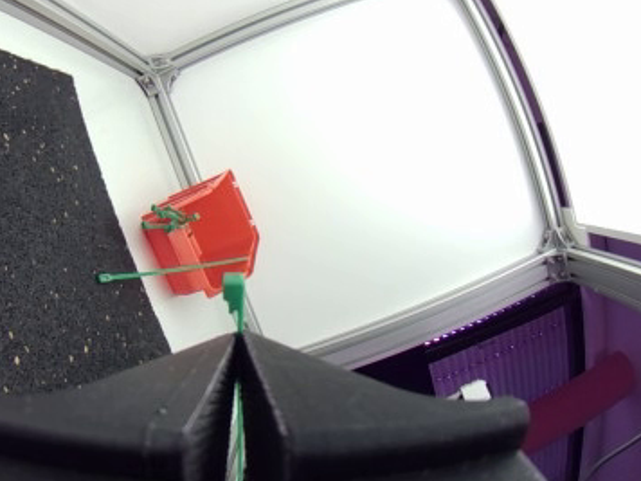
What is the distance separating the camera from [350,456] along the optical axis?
0.128 ft

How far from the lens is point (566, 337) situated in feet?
8.652

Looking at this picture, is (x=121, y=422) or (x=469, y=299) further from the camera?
(x=469, y=299)

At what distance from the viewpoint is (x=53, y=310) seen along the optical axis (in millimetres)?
292

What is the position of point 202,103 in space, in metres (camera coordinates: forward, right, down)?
(0.835, -0.252, -0.303)

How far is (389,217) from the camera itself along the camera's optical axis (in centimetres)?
87.6

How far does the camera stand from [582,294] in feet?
8.340

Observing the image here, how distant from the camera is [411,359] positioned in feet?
6.423

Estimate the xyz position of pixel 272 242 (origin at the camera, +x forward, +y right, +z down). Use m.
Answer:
(0.880, -0.103, 0.004)

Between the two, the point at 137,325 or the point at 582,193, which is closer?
the point at 137,325

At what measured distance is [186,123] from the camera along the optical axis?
841 mm

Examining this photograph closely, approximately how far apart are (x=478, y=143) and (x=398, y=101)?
20.2cm

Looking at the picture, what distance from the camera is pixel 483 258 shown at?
2.927 ft

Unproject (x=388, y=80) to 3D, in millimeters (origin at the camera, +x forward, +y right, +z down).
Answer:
(835, 158, -343)

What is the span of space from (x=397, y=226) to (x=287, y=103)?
1.155ft

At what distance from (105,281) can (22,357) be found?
0.517 ft

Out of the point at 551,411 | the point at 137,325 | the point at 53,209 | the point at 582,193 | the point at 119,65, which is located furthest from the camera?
the point at 551,411

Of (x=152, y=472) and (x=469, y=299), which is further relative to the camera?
(x=469, y=299)

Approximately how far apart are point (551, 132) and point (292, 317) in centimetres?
71.7

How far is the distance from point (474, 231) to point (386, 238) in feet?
0.684

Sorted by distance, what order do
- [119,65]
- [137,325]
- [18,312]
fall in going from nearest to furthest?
[18,312] < [137,325] < [119,65]

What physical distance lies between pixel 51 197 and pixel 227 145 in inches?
21.32

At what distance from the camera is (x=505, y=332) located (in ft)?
8.576
